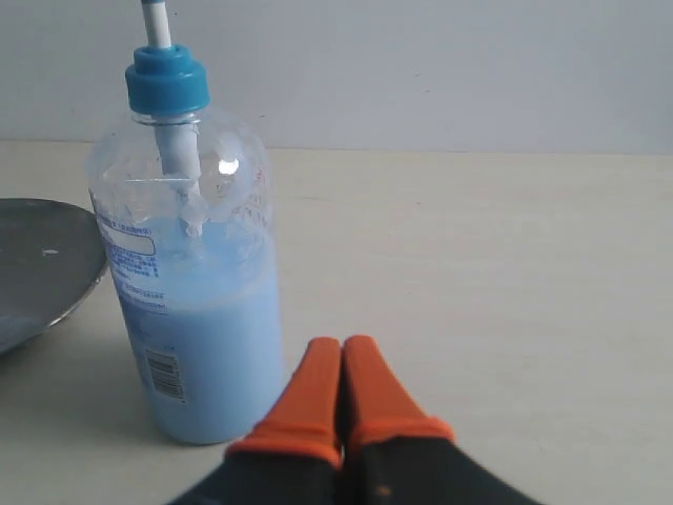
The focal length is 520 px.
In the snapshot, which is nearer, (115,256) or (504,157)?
(115,256)

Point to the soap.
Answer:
(211,359)

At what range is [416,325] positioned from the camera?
40.8 centimetres

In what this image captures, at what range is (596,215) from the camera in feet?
1.813

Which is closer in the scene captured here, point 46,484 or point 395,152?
point 46,484

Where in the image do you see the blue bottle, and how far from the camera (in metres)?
[195,285], 0.262 metres

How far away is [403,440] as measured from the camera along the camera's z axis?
0.249ft

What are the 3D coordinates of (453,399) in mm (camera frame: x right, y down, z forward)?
(79, 111, 348)

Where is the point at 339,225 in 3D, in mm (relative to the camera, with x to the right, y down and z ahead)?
(4, -8, 535)

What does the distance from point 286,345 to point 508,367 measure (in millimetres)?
161

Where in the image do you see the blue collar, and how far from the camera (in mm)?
[166, 79], 222 mm

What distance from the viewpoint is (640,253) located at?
0.494m

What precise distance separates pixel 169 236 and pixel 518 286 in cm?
31.7

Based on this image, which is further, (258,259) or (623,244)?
(623,244)

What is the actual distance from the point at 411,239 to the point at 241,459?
450mm

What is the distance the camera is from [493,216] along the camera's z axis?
55.2 cm

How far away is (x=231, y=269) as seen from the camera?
26.0cm

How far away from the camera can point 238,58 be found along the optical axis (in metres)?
0.637

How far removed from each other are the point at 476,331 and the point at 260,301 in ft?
0.639

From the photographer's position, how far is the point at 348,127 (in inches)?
26.83
